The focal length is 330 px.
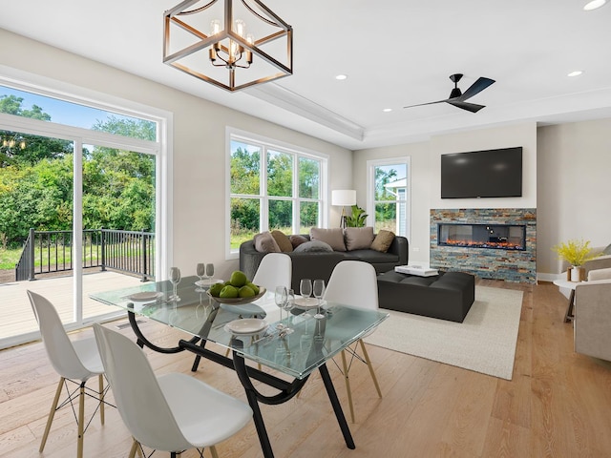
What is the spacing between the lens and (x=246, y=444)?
1688 millimetres

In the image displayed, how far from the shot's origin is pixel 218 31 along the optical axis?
180cm

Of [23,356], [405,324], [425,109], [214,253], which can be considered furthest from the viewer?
[425,109]

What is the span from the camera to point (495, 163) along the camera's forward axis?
5.67 meters

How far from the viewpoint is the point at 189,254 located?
4.18 m

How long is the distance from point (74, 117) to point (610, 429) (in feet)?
15.3

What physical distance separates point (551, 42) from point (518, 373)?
311cm

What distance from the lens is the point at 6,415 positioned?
1.92 m

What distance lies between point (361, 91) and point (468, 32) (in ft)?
5.53

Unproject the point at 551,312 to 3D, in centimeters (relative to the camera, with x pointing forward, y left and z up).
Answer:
(383, -282, -96)

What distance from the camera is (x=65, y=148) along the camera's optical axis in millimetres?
3197

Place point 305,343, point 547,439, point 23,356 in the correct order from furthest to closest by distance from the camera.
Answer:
point 23,356 → point 547,439 → point 305,343

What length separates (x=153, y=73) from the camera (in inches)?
142

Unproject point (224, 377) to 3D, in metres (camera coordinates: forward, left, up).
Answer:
(2.34, 0.57, -1.04)

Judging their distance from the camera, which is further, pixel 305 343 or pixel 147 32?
pixel 147 32

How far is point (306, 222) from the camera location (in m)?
6.63

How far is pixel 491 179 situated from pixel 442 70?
262cm

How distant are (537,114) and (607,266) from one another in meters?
2.51

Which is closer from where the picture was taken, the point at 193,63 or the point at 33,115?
the point at 33,115

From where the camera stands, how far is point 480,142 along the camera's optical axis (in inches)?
230

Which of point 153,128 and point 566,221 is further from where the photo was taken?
point 566,221

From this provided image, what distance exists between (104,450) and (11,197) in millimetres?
2449

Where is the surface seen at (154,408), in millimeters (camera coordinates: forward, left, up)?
(986, 447, -531)
